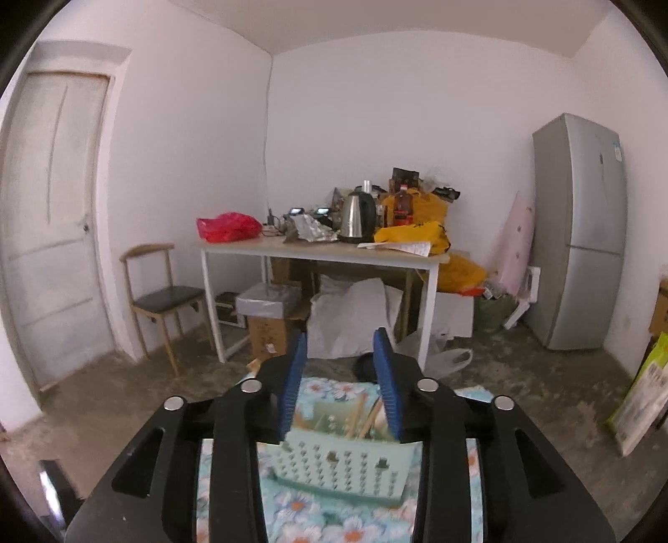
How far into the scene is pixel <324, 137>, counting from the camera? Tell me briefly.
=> In this image, the depth of pixel <324, 137> is roughly 6.7 ft.
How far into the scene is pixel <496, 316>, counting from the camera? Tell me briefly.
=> In this image, the depth of pixel <496, 316> is roughly 5.3 ft.
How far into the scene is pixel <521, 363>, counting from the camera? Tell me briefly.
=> In this image, the depth of pixel <521, 363> is roughly 4.1 ft.
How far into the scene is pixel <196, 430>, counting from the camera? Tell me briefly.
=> In this image, the depth of pixel <196, 430> is roughly 0.2 ft.
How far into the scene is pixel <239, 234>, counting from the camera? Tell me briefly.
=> In this image, the depth of pixel <239, 234> is roughly 3.8 ft.
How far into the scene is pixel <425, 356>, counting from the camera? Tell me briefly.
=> In this image, the depth of pixel <425, 356> is roughly 3.0 ft.
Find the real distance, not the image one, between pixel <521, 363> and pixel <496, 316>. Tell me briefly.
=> The direct distance between pixel <521, 363> and pixel <496, 316> works out to 1.5 ft.
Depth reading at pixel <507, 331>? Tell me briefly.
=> The distance between the lens and pixel <507, 331> is 5.4 ft.
